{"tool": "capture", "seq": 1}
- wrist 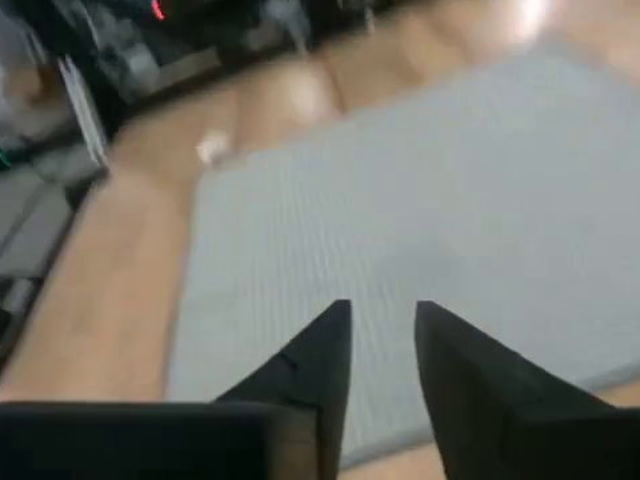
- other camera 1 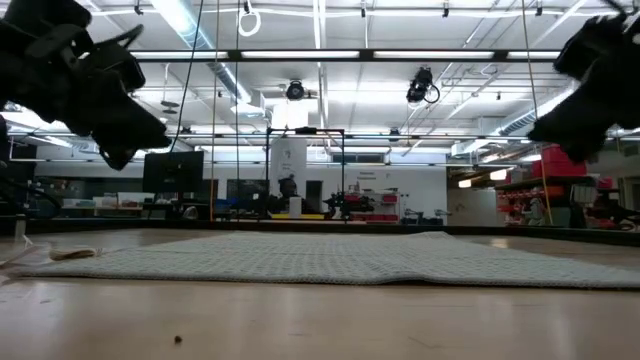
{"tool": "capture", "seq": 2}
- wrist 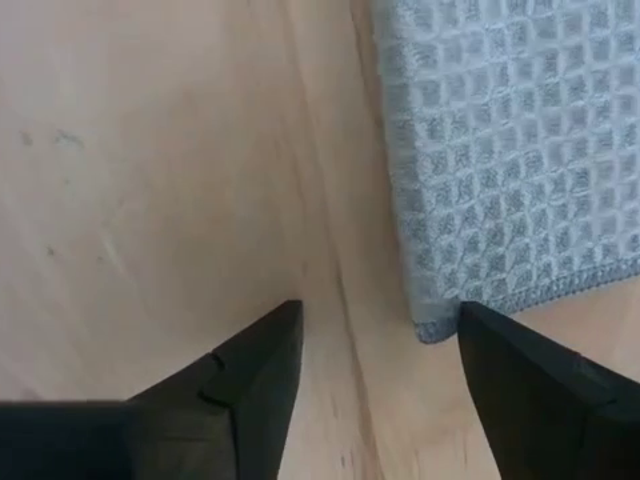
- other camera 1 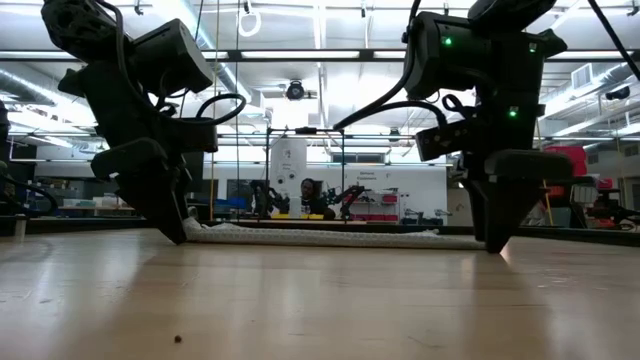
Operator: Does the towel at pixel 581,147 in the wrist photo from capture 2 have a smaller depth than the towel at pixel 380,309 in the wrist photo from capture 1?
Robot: Yes
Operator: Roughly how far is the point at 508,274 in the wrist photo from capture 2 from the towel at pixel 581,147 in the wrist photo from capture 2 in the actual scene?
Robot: 0.037 meters
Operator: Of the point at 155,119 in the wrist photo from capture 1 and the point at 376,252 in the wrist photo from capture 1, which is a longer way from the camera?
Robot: The point at 155,119 in the wrist photo from capture 1
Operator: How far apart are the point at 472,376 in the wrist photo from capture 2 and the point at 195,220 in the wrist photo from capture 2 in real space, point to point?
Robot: 0.074 meters
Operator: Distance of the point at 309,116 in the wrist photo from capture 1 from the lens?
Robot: 0.495 meters
